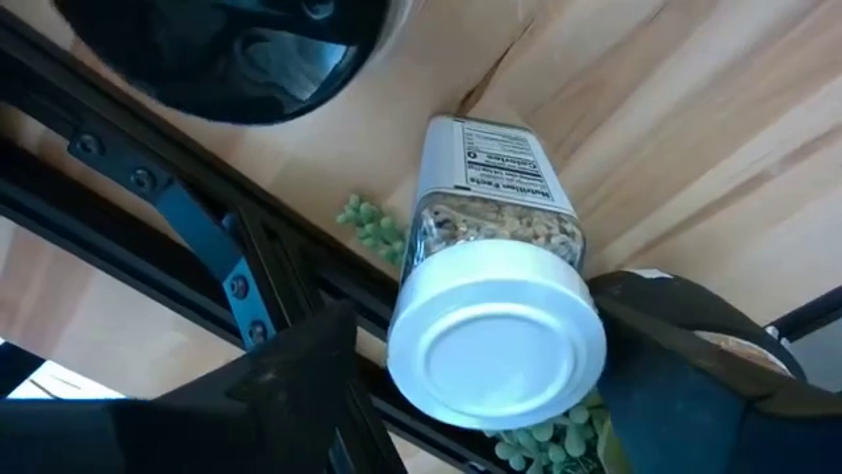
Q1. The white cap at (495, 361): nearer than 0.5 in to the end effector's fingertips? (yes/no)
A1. no

